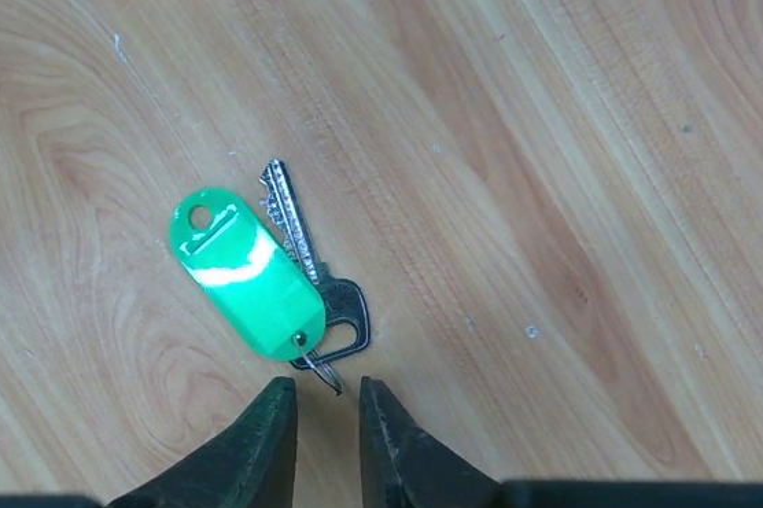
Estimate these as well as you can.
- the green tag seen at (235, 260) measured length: 4.9 centimetres
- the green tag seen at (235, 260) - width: 2.1 centimetres
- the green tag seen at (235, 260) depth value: 14.2 centimetres
